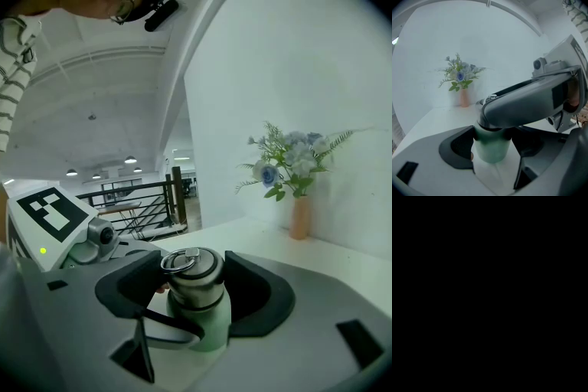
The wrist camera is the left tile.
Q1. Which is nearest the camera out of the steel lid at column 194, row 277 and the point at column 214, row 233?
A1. The steel lid at column 194, row 277.

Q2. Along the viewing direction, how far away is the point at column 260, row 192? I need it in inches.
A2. 17.2 inches.

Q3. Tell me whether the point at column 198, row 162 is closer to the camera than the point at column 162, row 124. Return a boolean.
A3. True

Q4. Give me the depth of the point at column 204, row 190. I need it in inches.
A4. 37.3 inches.

